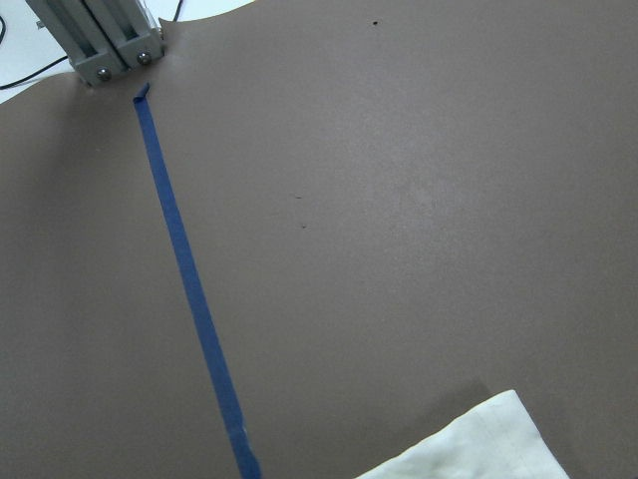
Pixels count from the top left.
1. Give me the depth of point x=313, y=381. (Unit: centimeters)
I'd say 23.9 centimeters.
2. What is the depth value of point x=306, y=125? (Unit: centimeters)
It's about 31.6 centimeters away.
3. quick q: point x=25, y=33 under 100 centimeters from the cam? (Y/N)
Y
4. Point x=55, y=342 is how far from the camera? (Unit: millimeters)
It's 272 millimeters away.
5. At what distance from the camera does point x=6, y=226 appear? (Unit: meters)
Around 0.318 meters.
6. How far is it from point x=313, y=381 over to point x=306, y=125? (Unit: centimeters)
Looks like 17.0 centimeters.
